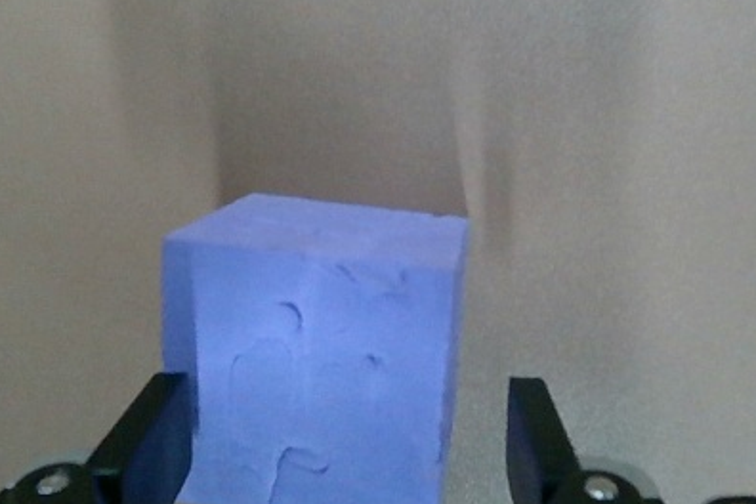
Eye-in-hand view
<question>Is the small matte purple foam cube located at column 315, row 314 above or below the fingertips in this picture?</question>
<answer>Above.</answer>
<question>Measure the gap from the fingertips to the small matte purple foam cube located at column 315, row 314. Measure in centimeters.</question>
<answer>3.2 cm.</answer>
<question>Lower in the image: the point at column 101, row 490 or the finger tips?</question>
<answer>The point at column 101, row 490.</answer>
